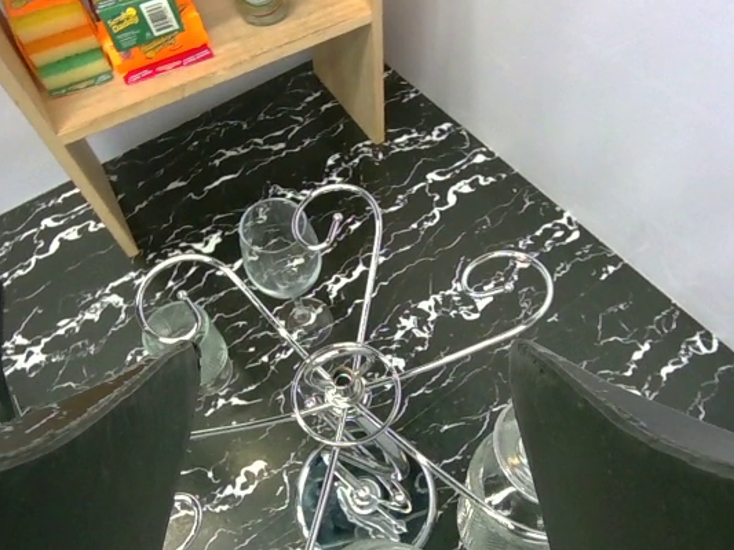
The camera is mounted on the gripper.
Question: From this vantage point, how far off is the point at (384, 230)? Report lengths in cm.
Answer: 73.0 centimeters.

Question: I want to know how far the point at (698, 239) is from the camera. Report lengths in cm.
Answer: 57.8 centimeters.

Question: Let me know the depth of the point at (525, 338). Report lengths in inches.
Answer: 25.1 inches.

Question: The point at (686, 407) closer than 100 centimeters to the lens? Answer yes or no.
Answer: Yes.

